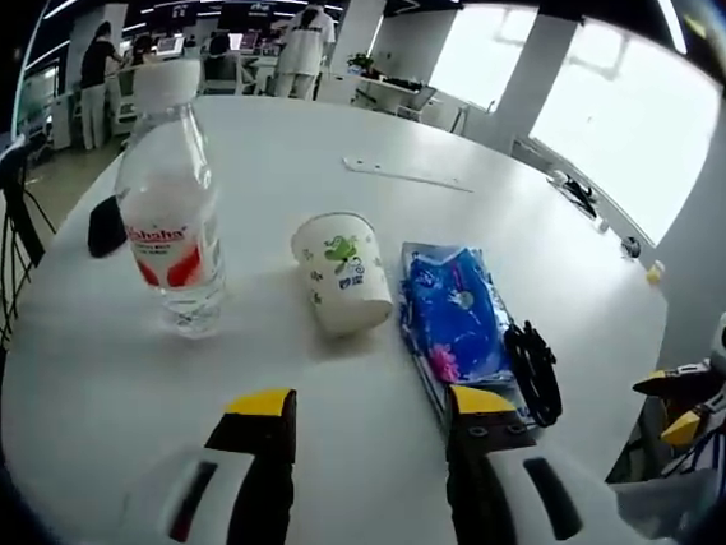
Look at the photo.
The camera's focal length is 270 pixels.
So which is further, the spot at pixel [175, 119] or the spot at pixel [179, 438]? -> The spot at pixel [179, 438].
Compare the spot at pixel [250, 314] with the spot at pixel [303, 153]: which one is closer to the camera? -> The spot at pixel [250, 314].
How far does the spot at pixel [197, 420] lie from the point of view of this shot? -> About 5.1 inches.
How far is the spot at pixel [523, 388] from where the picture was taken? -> About 6.4 inches.
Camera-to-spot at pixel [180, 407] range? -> About 5.2 inches.
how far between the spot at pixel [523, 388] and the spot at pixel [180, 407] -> About 9.6 inches.
